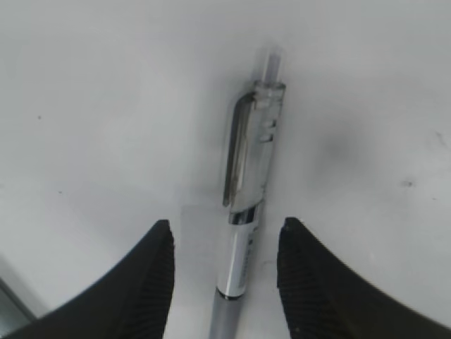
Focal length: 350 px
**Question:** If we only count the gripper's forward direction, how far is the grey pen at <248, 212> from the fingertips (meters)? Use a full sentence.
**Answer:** In the gripper's forward direction, the gap from the tips to the grey pen at <248, 212> measures 0.006 m.

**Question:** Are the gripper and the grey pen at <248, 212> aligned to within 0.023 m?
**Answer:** yes

